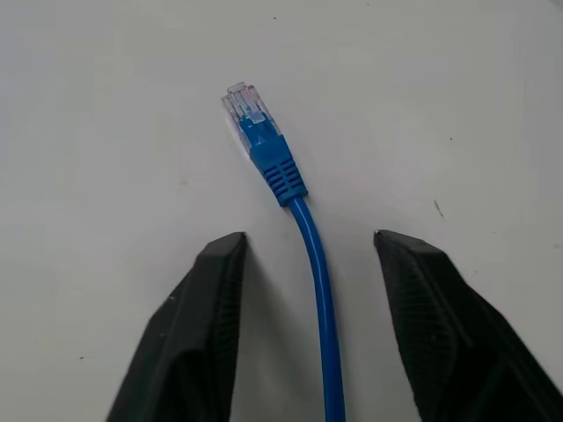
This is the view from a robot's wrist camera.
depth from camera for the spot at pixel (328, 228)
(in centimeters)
10.9 centimeters
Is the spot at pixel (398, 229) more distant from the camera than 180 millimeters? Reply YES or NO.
NO
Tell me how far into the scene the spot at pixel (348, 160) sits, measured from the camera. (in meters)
0.115 meters
